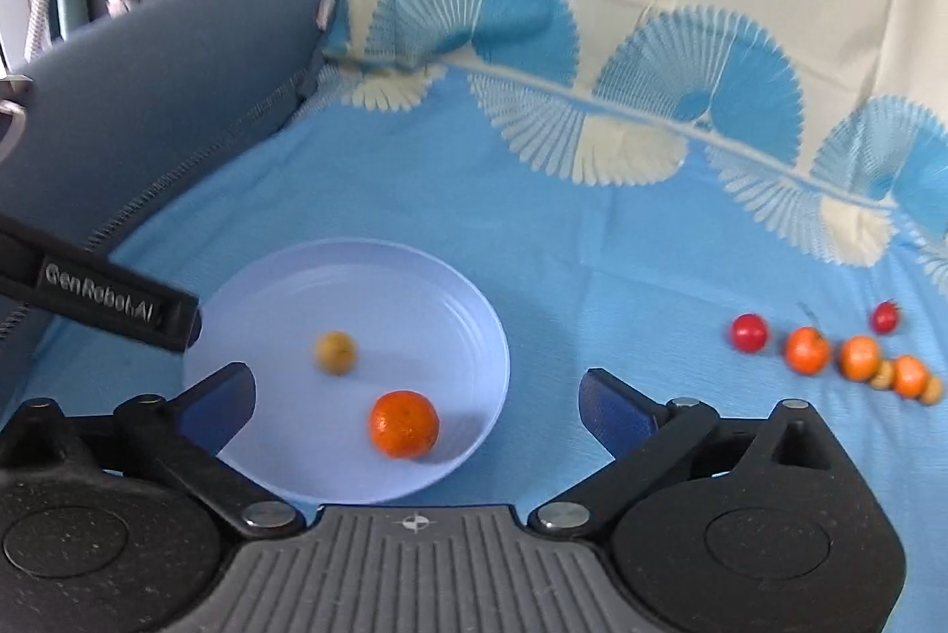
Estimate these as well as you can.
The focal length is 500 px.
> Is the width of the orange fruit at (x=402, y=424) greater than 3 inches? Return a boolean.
False
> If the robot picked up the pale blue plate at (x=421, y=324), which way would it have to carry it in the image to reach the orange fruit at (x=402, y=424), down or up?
Down.
